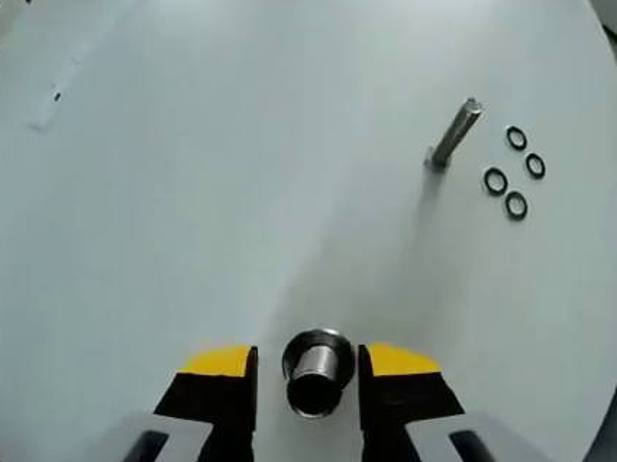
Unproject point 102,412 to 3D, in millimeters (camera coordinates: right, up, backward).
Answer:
(-150, -137, -159)

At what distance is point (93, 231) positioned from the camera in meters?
0.19

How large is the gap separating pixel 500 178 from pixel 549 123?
78mm

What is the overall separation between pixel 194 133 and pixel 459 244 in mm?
183

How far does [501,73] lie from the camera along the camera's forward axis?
0.18m

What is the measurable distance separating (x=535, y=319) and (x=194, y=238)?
0.714 ft

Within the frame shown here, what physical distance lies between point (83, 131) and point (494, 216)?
32.7cm

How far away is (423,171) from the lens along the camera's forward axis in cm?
17.2

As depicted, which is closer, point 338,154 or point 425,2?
point 338,154

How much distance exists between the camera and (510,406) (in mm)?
138

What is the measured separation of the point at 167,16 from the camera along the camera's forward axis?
0.23 meters

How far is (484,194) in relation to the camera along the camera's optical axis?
0.544 ft

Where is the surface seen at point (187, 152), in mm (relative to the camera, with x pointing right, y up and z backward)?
(-81, 52, -190)

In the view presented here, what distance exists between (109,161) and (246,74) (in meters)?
0.13

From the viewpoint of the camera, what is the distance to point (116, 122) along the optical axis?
0.20 metres

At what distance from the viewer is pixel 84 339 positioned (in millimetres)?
171

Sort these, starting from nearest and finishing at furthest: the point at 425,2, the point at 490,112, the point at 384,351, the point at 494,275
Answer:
the point at 384,351 < the point at 494,275 < the point at 490,112 < the point at 425,2

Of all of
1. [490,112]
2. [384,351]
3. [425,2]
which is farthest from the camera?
[425,2]

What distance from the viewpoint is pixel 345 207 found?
172mm

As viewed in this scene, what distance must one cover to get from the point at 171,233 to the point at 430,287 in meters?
0.16

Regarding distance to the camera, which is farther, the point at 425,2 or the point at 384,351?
the point at 425,2

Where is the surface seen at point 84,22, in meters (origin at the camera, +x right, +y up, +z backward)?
(-0.304, 0.276, -0.258)

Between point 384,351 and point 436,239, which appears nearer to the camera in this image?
point 384,351
